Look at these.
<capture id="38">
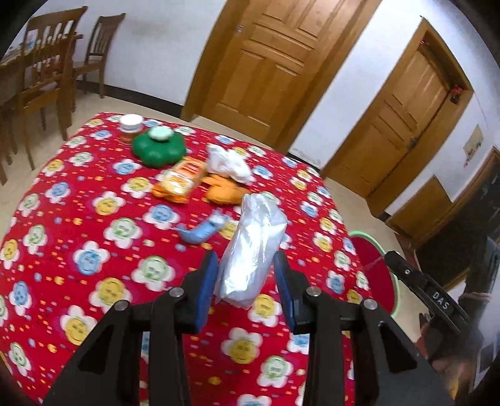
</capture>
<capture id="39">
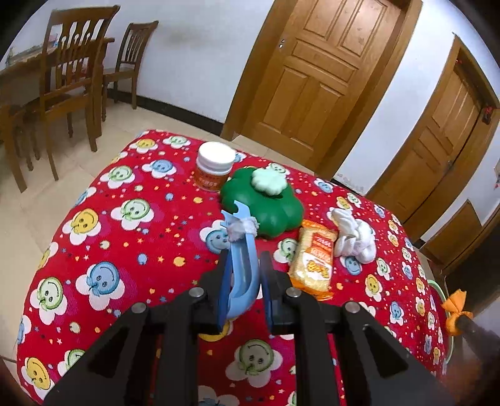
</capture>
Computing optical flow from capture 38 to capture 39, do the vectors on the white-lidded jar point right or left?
right

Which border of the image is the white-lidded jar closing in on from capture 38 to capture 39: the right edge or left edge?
right edge

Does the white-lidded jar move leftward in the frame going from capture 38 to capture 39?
no

